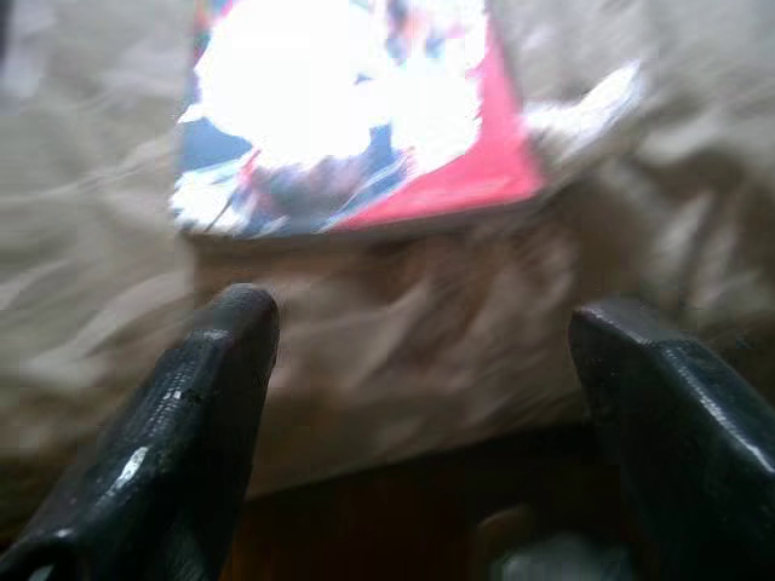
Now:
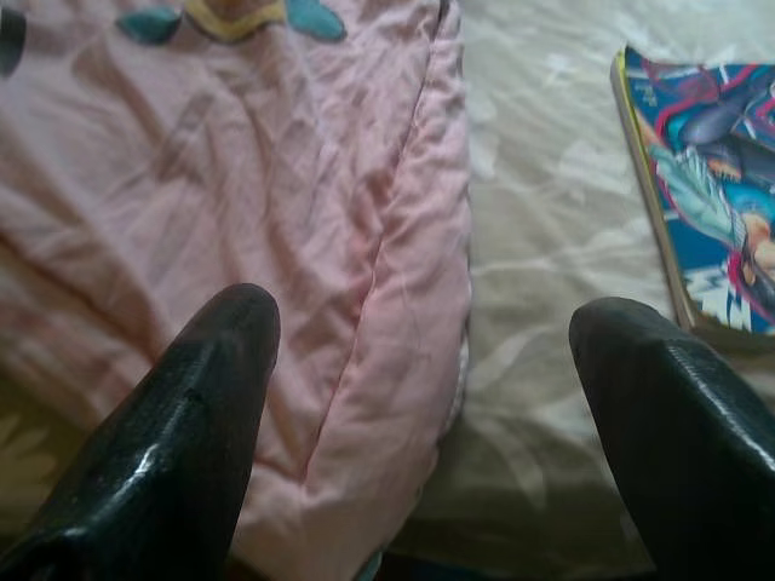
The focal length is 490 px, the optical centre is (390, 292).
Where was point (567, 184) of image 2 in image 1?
[121, 94]
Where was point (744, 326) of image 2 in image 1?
[233, 228]
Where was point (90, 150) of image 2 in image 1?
out of view
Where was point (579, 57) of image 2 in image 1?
out of view
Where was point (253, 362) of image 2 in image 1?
on the gripper
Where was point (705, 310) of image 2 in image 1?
[186, 216]
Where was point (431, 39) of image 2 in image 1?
out of view
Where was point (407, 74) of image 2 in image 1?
out of view
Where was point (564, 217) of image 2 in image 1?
[104, 133]
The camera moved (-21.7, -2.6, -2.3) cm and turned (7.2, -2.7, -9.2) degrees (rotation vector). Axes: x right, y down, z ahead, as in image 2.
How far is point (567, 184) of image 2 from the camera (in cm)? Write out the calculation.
Same point in image 1: (121, 94)
Lens distortion: small
Corrected for the turn = (121, 94) rotated by (-7.2, 2.7, 9.2) degrees = (189, 130)
Shift in x = 189 − 567 = -378 px
Pixels from centre = 189 − 390 = -201 px
Depth = (focal length × move right − pixels from centre × move ahead) / shift = (490 × (-21.7) − (-201) × (-2.3)) / (-378) = (-10633 − 462.3) / (-378) = -11095.3 / (-378) = 29.4 cm
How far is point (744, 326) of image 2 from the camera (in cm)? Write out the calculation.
Same point in image 1: (233, 228)
Lens distortion: small
Corrected for the turn = (233, 228) rotated by (-7.2, 2.7, 9.2) degrees = (267, 268)
Shift in x = 267 − 744 = -477 px
Pixels from centre = 267 − 390 = -123 px
Depth = (focal length × move right − pixels from centre × move ahead) / shift = (490 × (-21.7) − (-123) × (-2.3)) / (-477) = (-10633 − 282.9) / (-477) = -10915.9 / (-477) = 22.9 cm
